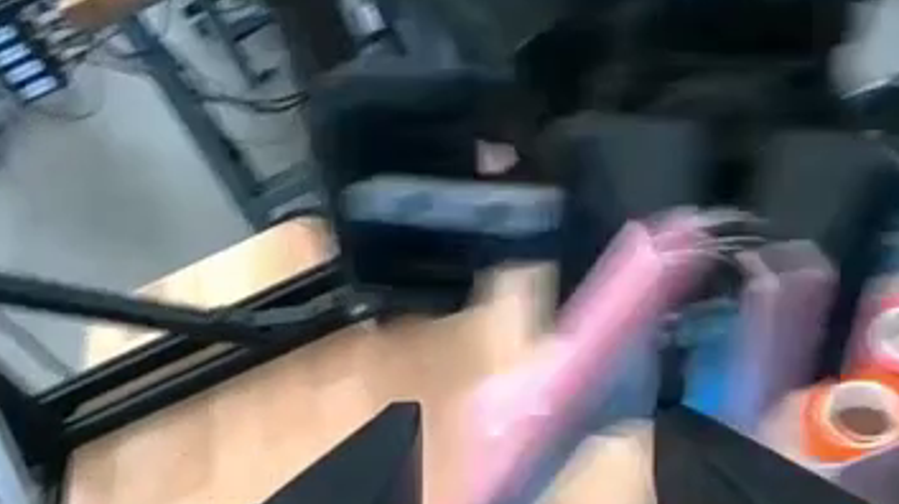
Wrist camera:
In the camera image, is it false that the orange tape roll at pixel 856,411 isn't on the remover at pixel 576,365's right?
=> Yes
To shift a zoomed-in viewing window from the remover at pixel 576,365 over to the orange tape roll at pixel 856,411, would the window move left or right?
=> Right
